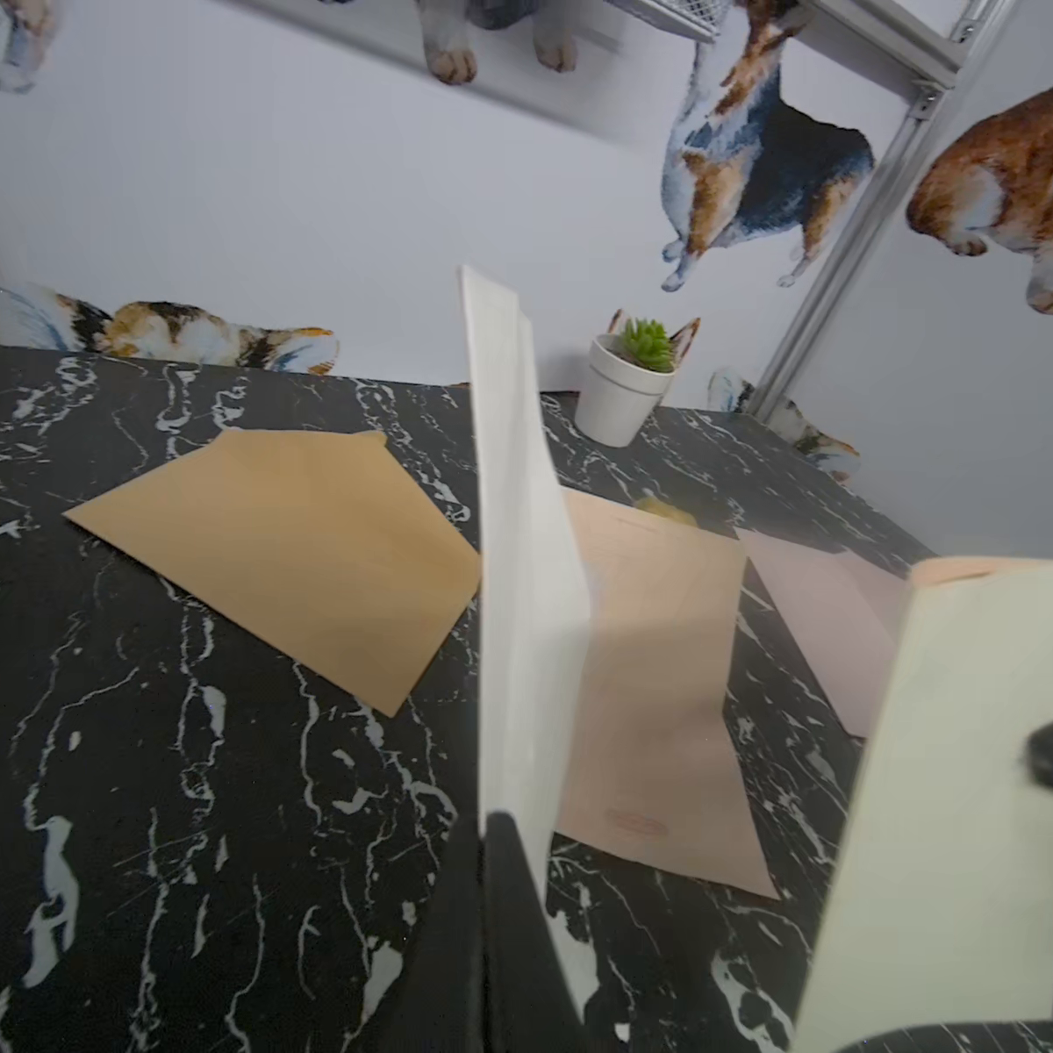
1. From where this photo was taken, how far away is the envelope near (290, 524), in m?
0.380m
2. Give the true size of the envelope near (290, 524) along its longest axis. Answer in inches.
8.4in
